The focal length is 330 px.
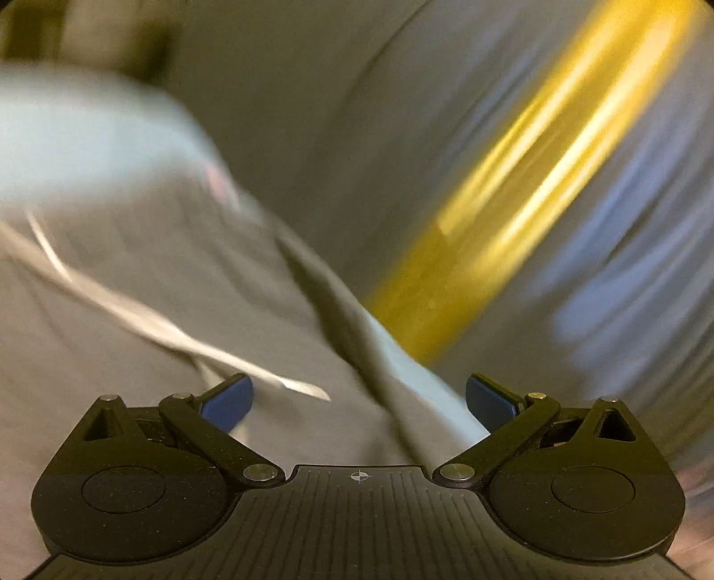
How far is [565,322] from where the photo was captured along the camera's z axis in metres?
0.90

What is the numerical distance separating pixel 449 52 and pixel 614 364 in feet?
3.71

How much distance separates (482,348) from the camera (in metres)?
0.96

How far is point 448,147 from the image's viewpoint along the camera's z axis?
81.0 cm

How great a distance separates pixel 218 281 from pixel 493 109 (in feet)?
2.80

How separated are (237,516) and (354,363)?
179mm

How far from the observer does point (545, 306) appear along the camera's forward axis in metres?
0.87

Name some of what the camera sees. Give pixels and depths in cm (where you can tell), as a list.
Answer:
- grey pants (156, 277): 15.6 cm
- bed (80, 134)

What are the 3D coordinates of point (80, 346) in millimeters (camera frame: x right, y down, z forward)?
(-118, 20, 102)

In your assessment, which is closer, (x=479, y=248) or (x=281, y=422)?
(x=281, y=422)

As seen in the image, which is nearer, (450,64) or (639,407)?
(450,64)

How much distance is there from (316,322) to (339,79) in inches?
32.64

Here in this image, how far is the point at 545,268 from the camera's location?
836 mm

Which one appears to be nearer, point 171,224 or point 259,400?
point 259,400

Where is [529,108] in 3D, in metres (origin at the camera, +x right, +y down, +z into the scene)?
(0.402, -0.454, 0.637)

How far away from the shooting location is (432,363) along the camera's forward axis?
1015 mm

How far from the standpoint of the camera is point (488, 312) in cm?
92.5

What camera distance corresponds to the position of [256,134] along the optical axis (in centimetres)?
88.6
